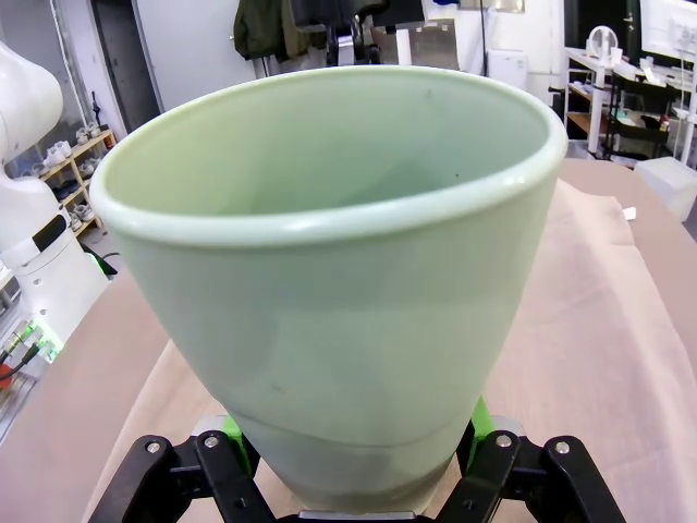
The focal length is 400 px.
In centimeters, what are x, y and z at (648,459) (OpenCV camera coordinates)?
(14.3, 9.1, 13.7)

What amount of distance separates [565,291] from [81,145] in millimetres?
3280

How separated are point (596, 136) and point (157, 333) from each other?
2551mm

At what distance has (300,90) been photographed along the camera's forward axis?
0.106 m

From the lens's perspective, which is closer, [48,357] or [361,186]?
[361,186]

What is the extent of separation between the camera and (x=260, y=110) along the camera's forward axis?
104 millimetres

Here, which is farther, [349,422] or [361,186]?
[361,186]

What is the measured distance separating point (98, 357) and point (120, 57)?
524.0 cm

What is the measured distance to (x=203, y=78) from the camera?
10.932 ft

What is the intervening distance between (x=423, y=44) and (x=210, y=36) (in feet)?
6.428

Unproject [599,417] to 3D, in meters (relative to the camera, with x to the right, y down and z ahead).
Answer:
(0.126, 0.075, 0.165)

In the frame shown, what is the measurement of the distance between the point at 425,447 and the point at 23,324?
2.026 ft

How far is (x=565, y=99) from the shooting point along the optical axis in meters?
2.306

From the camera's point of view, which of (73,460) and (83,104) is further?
(83,104)

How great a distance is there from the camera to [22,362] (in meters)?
0.411

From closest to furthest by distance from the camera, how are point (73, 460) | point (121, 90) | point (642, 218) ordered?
point (73, 460) → point (642, 218) → point (121, 90)

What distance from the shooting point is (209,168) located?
9.9cm

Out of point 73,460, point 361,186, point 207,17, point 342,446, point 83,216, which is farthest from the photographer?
point 207,17

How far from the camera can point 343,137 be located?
11.2cm

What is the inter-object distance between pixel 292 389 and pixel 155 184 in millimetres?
56

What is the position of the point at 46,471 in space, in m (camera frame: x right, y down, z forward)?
(-0.210, 0.137, 0.185)

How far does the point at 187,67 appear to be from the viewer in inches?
127.58

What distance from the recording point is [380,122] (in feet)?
0.355
